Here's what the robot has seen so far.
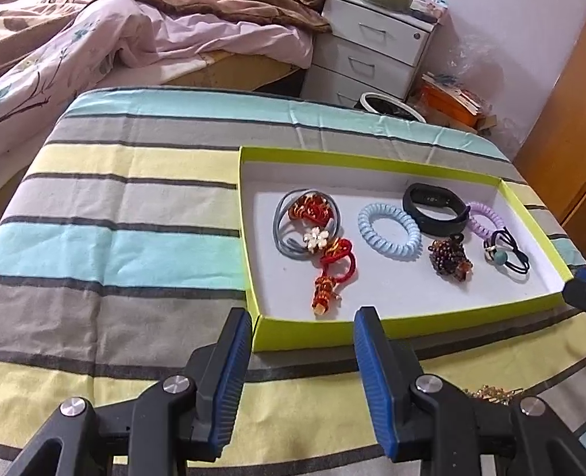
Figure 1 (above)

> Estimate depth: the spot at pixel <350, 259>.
about 233mm
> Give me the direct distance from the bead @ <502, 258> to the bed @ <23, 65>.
about 711mm
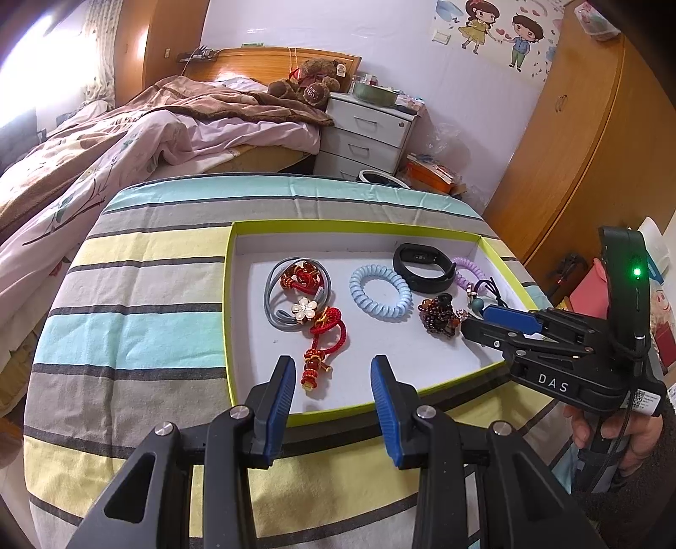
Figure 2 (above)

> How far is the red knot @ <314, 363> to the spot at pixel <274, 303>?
about 59mm
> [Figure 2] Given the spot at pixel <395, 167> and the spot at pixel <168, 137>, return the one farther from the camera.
the spot at pixel <395, 167>
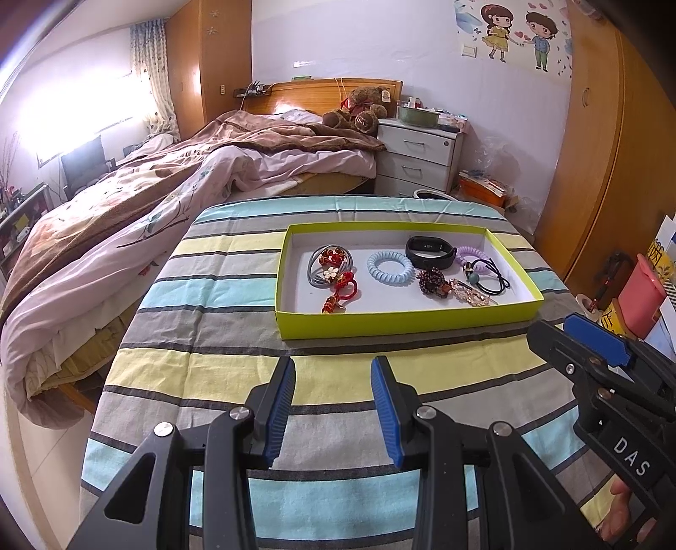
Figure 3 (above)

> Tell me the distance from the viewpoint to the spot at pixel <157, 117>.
about 1653mm
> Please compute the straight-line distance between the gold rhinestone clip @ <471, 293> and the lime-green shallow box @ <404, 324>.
about 107mm
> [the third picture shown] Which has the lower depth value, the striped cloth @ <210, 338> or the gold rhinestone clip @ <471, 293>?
the striped cloth
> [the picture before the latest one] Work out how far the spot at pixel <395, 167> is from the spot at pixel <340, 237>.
about 1059mm
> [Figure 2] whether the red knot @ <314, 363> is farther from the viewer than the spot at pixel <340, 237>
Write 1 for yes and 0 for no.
0
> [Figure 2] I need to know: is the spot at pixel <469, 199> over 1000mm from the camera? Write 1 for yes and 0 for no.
1
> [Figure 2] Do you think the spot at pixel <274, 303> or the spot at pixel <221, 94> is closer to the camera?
the spot at pixel <274, 303>
